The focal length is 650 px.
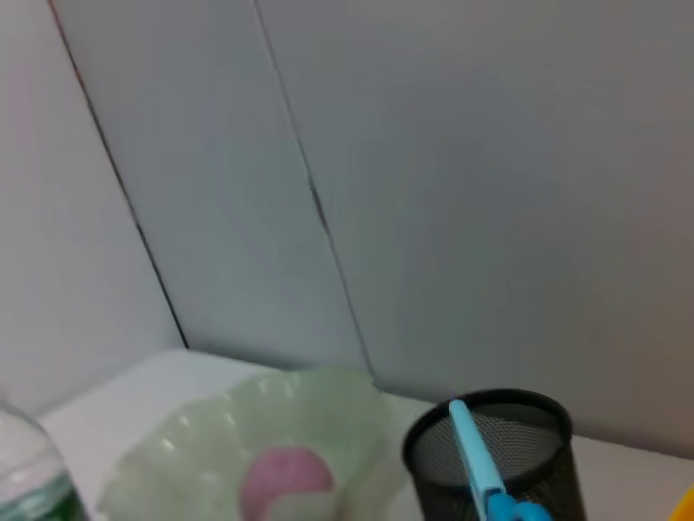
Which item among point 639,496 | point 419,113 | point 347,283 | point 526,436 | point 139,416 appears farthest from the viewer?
point 139,416

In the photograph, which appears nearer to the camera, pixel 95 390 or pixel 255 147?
pixel 255 147

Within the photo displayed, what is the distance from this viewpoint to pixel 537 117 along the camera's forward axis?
398 millimetres

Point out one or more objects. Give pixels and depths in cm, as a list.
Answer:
- plate [207,445]: 55.1 cm
- holder [531,435]: 34.8 cm

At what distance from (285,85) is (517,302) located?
0.867ft

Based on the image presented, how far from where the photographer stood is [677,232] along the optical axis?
364mm

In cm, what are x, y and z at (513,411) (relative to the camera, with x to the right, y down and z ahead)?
(8.5, 8.0, 35.3)

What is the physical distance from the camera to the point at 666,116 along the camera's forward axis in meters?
0.345

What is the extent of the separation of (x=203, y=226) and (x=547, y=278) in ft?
1.459

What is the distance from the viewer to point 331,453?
0.530 meters

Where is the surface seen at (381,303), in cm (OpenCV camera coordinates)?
(2.3, 3.6, 57.7)

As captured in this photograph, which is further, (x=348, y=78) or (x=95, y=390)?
(x=95, y=390)

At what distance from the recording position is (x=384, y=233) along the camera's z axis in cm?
53.8

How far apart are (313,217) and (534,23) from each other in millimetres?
279

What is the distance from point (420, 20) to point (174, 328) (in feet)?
2.064

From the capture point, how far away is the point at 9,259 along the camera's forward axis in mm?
792

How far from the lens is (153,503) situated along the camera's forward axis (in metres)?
0.491

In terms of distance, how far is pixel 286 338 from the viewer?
2.375 ft
